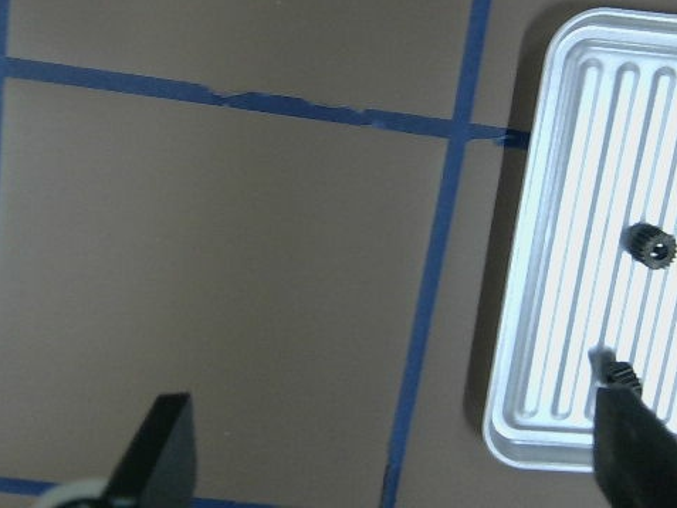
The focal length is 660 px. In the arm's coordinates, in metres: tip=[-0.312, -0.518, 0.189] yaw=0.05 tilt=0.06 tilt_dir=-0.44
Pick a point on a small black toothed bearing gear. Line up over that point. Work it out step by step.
Small black toothed bearing gear: at (652, 246)
Spot straight below the gripper: (344, 223)
Gap right in the image ≈ 0.163 m
Gap up in the image ≈ -0.015 m
Image right, in the arm's axes = (cos(yaw), sin(yaw)) = (cos(0.05), sin(0.05)) = (0.999, 0.050)
Image up, in the arm's axes = (-sin(yaw), cos(yaw)) = (-0.050, 0.999)
Move = gap right × image right + gap up × image up = 0.163 × (0.999, 0.050) + (-0.015) × (-0.050, 0.999) = (0.164, -0.007) m
Goal = tip + move = (-0.312, -0.518) + (0.164, -0.007) = (-0.148, -0.525) m
Distance to move = √(0.164² + (-0.007)²) = 0.164 m
Lined up before the move (within 0.02 m)? 0.164 ≥ 0.02, so no
